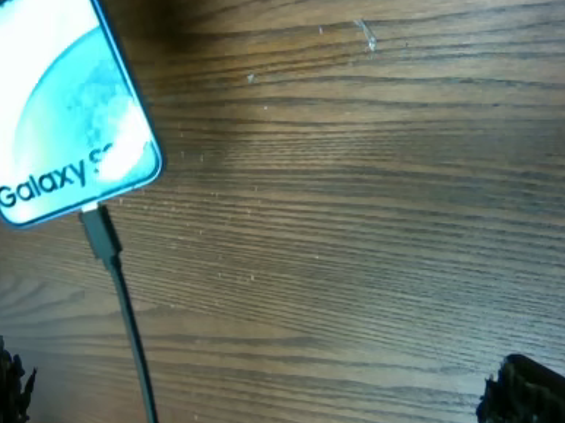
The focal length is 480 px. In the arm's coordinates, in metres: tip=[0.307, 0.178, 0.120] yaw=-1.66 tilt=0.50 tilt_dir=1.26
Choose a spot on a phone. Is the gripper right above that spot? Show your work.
Phone: at (29, 73)
Where the gripper would land: (412, 200)
Offset right in the image ≈ -0.124 m
Offset up in the image ≈ 0.053 m
Image right, in the arm's axes = (cos(yaw), sin(yaw)) = (cos(-1.66), sin(-1.66)) = (-0.089, -0.996)
Image up, in the arm's axes = (-sin(yaw), cos(yaw)) = (0.996, -0.089)
Move = offset right × image right + offset up × image up = -0.124 × (-0.089, -0.996) + 0.053 × (0.996, -0.089) = (0.064, 0.119) m
Target = tip + move = (0.307, 0.178) + (0.064, 0.119) = (0.371, 0.297) m
Length of the move = √(0.064² + 0.119²) = 0.135 m
Lined up (within 0.02 m)? 0.135 ≥ 0.02, so no
